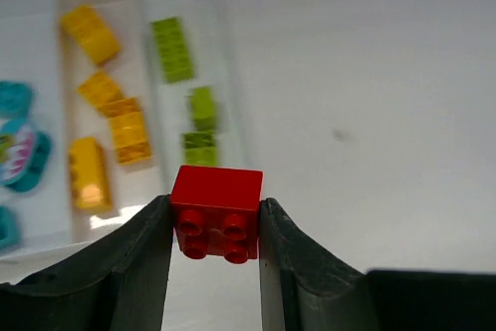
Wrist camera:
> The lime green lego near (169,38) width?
0.028 m
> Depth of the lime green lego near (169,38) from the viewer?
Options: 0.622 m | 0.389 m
0.389 m
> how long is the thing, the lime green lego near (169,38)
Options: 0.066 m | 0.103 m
0.066 m
